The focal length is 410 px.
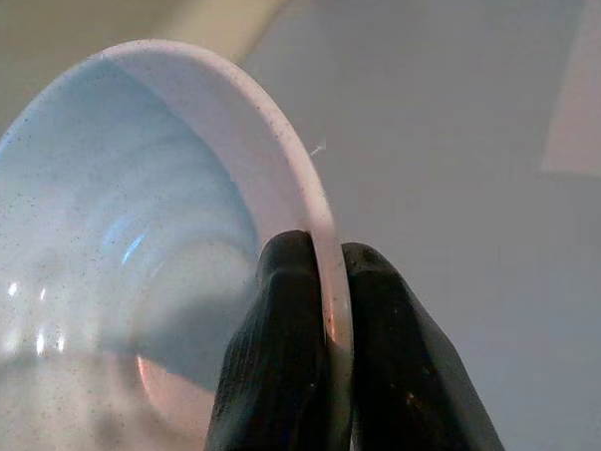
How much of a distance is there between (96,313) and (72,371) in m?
0.023

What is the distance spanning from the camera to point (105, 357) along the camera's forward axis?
15.4 centimetres

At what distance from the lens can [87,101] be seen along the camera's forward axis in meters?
0.132

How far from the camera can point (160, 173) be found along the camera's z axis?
0.147 m

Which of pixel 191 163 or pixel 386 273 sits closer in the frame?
pixel 386 273

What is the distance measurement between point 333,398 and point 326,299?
16 millimetres

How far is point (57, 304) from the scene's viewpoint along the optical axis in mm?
158

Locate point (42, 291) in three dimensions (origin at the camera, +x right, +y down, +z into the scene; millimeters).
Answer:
(-102, 26, 157)

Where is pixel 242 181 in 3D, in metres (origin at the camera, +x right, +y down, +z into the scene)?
(-0.018, -0.014, 0.127)

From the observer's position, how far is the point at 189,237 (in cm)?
14.8

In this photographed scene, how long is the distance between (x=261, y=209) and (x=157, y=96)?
0.047 meters

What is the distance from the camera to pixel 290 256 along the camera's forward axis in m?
0.079

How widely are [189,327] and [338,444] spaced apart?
91mm

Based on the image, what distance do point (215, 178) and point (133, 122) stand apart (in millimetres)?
35

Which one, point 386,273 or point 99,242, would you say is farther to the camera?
point 99,242

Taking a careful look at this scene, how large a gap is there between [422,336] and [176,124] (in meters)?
0.104

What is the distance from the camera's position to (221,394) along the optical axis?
61 mm

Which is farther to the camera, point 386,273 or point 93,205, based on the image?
point 93,205

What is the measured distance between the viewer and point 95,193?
0.153 metres

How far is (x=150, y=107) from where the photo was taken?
5.08 inches

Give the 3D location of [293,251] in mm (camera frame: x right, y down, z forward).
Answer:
(-1, 5, 80)
